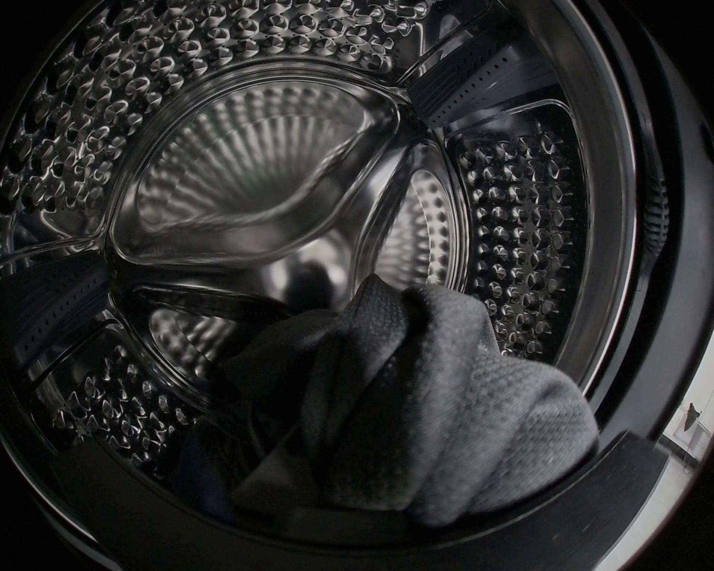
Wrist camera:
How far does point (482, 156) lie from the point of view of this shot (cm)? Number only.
20.3
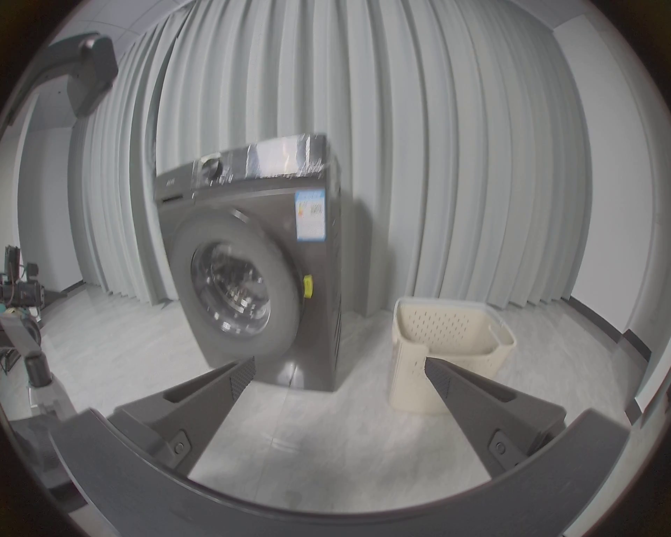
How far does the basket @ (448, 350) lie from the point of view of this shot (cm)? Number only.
65.5
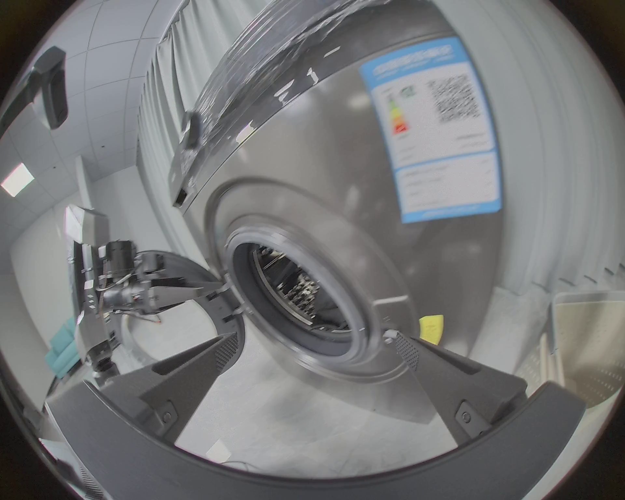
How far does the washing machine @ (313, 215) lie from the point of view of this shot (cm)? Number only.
15.8
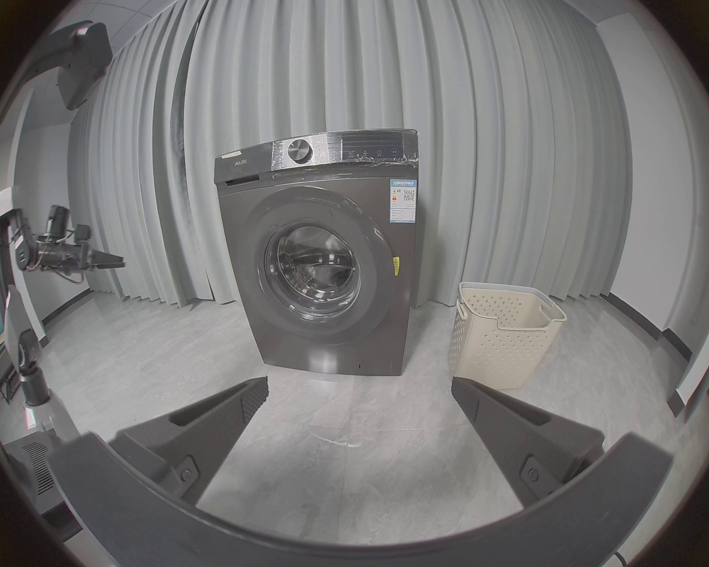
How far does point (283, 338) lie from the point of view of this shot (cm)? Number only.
71.0
